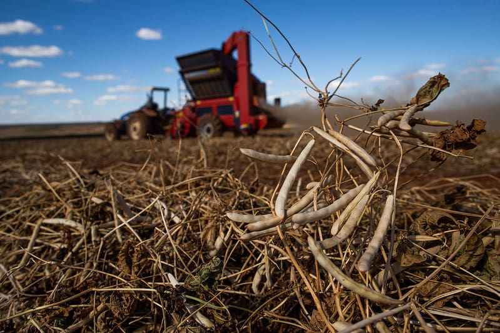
How long is the dry bean pod at column 346, row 278 in reality?
(a) 12 inches
(b) 2 inches
(c) 7 inches
(d) 4 inches
d
Work out which of the dry leaf at column 430, row 91 and the dry bean pod at column 346, row 278 is closer to the camera.
(a) the dry bean pod
(b) the dry leaf
a
Give me the longest visible dimension of the brown dried leaf at column 457, row 139.
(a) 6 inches
(b) 12 inches
(c) 3 inches
(d) 1 inch
c
